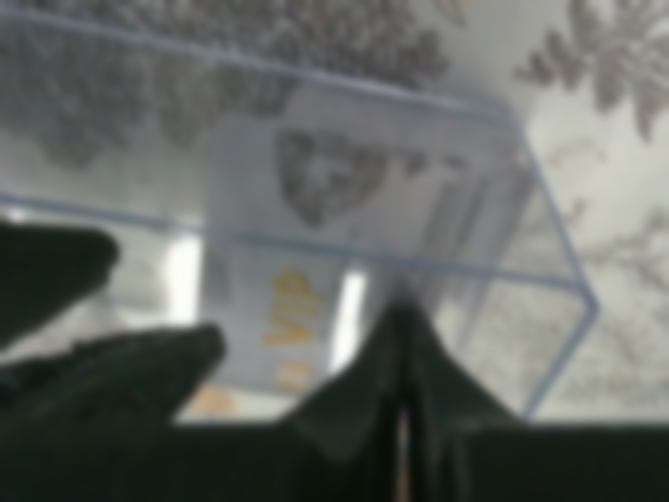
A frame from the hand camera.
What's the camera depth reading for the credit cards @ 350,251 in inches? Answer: 5.3 inches
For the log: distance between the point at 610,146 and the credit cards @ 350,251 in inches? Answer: 2.8 inches
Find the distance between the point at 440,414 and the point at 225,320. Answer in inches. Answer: 3.2 inches
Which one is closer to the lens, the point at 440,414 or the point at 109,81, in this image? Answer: The point at 440,414
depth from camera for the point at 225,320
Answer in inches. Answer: 6.0 inches
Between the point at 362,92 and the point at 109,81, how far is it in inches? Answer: 2.3 inches
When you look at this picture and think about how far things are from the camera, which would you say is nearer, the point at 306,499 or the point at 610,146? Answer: The point at 306,499
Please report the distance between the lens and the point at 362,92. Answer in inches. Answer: 5.4 inches
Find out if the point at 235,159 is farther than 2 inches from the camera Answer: Yep
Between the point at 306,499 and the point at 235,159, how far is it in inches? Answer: 3.8 inches
